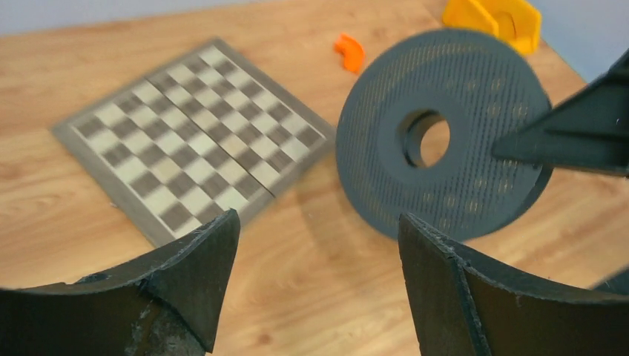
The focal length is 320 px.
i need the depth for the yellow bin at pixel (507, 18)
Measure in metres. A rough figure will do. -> 0.66 m
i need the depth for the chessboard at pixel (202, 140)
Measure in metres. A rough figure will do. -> 0.44 m
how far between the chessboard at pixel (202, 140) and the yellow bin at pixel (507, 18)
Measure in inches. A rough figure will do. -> 26 in
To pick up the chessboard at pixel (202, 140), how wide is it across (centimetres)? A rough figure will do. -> 28 cm
